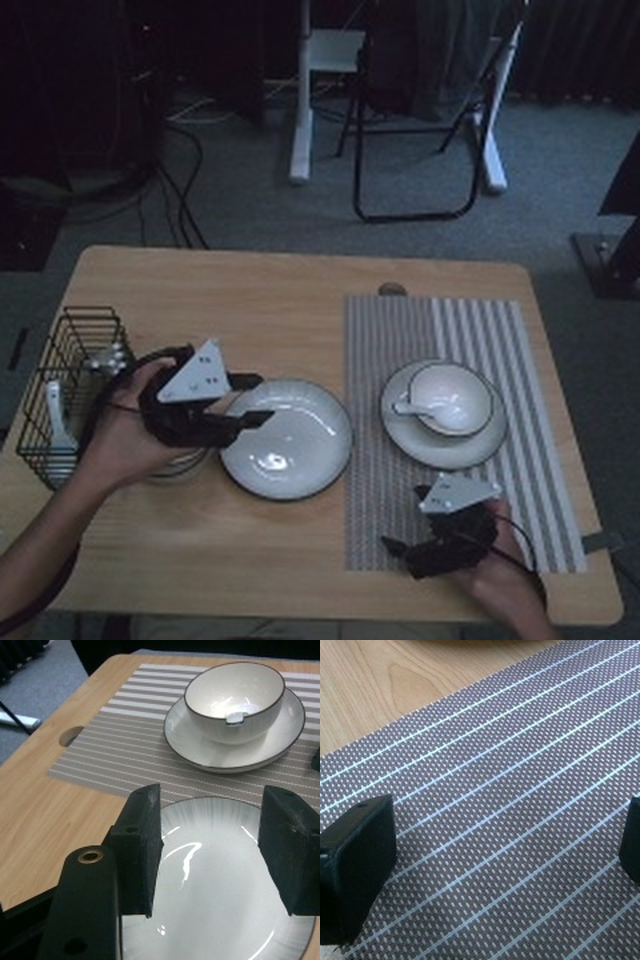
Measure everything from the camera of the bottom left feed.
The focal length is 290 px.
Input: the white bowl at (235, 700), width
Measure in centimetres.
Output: ~11.6 centimetres
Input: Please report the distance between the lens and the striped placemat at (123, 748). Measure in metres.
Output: ~0.424 metres
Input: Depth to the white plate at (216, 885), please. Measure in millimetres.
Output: ~268 millimetres
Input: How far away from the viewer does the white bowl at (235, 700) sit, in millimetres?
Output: ~380 millimetres
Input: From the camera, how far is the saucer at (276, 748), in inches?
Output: ~13.9 inches
